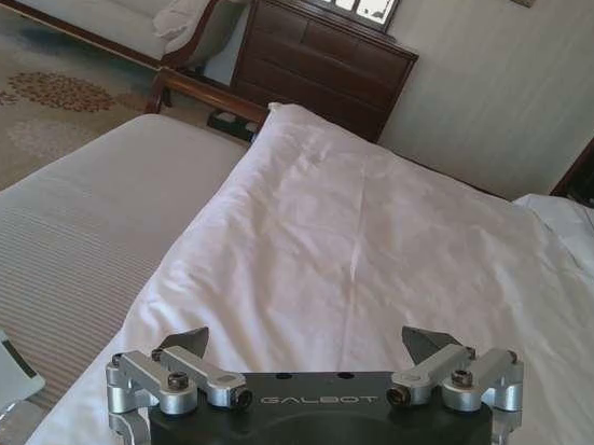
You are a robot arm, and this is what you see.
Tell me the distance from the viewpoint to the spot at column 350, row 151. Answer in m. Return JSON. -> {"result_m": 1.46}
Find the distance between the spot at column 230, row 107 and the camera. Answer in m. Return JSON. -> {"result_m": 1.67}
how far between the spot at column 353, row 321 and the spot at column 480, row 262
Answer in m. Return JSON. -> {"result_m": 0.55}
I'd like the distance from the camera to the spot at column 426, row 2. Answer in m. Return JSON. -> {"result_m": 3.16}
So how far away from us is the spot at column 139, row 228 in this picture in m? Return JSON. -> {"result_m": 1.01}
